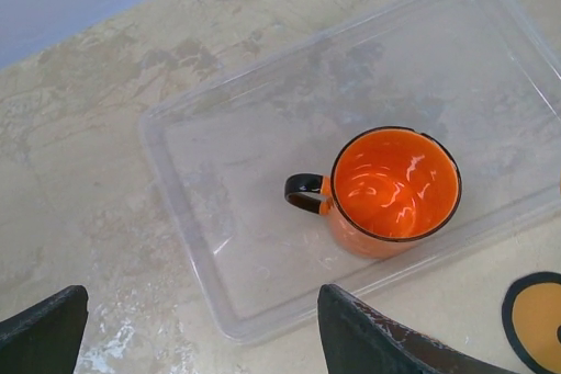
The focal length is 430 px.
| fingertip distance (the red-orange cup at pixel 391,191) | 27.8 cm |
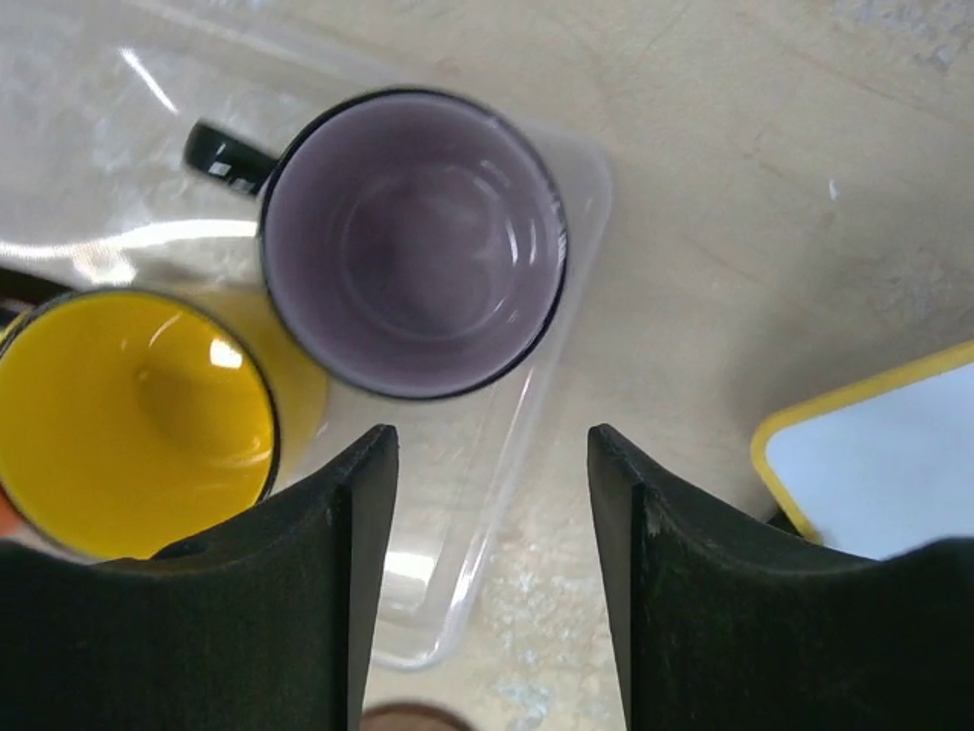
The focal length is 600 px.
| fingertip distance (the mauve-grey cup at pixel 414,235) | 12.8 cm |
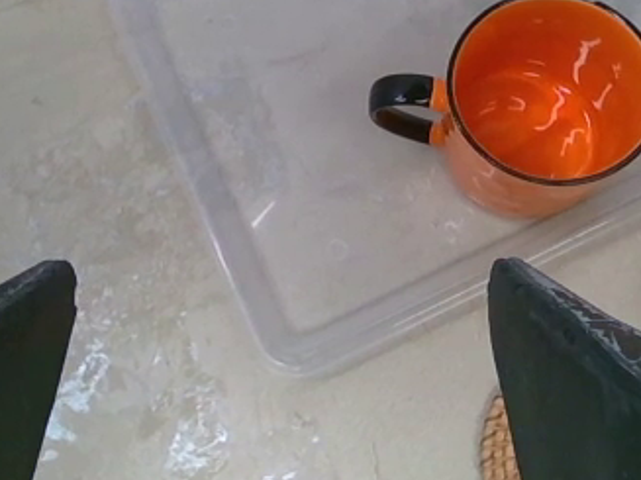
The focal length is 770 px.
| fingertip distance (the red-orange cup at pixel 549,102) | 28.3 cm |
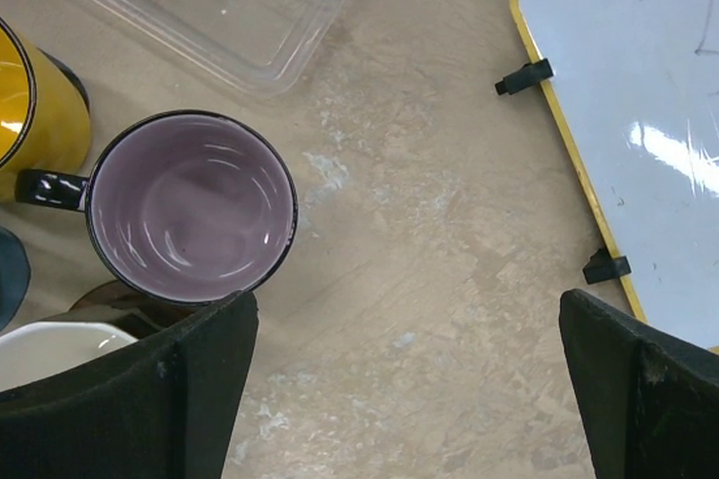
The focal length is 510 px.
| fingertip distance (the yellow cup at pixel 35,98) | 18.9 cm |
